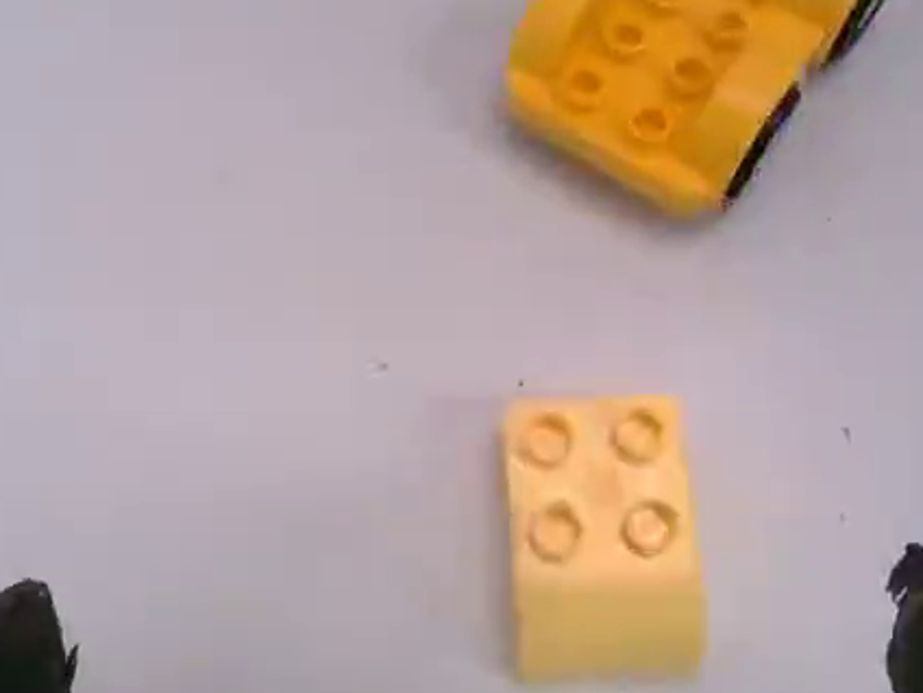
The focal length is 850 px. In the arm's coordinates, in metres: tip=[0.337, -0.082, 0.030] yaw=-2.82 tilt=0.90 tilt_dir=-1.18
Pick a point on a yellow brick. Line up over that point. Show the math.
Yellow brick: pixel (604, 556)
Going straight down, the gripper lands at: (510, 655)
Offset right in the image ≈ 0.016 m
Offset up in the image ≈ 0.015 m
Image right, in the arm's axes = (cos(yaw), sin(yaw)) = (cos(-2.82), sin(-2.82)) = (-0.949, -0.316)
Image up, in the arm's axes = (-sin(yaw), cos(yaw)) = (0.316, -0.949)
Move = offset right × image right + offset up × image up = 0.016 × (-0.949, -0.316) + 0.015 × (0.316, -0.949) = (-0.010, -0.019) m
Target = tip + move = (0.337, -0.082) + (-0.010, -0.019) = (0.327, -0.101) m
Length of the move = √((-0.010)² + (-0.019)²) = 0.021 m
Lined up to begin with (within 0.02 m)? 0.021 ≥ 0.02, so no
